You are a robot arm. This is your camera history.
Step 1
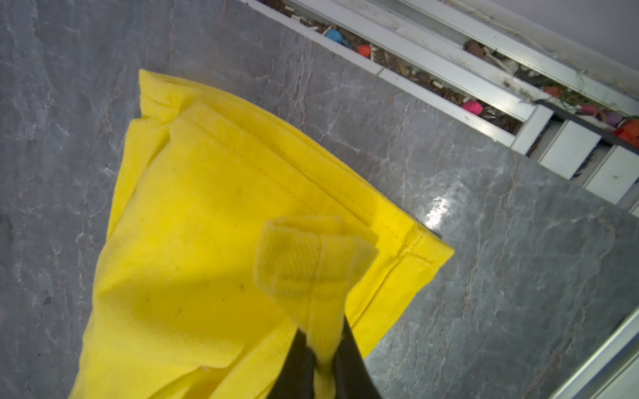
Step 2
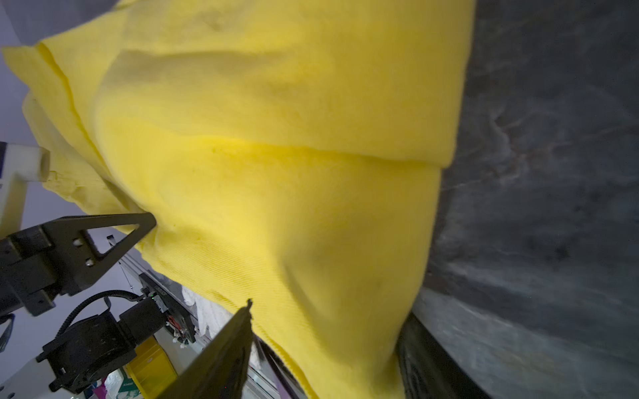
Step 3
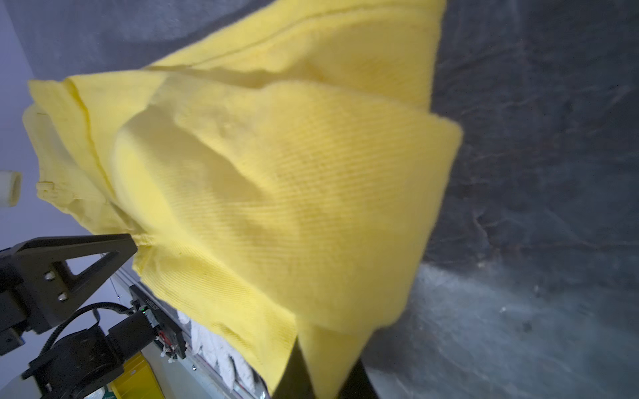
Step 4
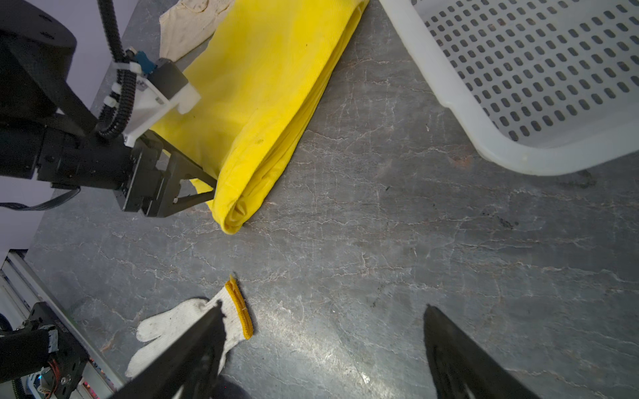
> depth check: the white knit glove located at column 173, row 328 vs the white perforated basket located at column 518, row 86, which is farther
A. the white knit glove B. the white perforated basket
A
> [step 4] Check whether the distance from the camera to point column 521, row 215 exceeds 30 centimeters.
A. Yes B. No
B
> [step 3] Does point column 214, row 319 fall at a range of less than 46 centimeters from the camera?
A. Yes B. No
A
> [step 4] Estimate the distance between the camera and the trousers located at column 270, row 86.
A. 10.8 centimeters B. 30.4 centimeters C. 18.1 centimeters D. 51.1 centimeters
B
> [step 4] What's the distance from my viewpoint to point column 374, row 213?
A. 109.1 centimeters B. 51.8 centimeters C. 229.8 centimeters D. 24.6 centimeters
D
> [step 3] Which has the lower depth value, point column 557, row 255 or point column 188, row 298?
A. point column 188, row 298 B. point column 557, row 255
B
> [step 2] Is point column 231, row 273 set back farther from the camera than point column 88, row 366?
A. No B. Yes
A
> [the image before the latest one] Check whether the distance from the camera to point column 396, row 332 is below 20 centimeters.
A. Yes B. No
A
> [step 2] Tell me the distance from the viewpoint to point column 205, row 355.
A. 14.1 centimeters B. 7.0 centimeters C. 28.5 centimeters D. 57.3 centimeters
B
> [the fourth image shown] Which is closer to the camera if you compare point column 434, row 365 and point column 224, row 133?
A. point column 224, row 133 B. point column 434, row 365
B
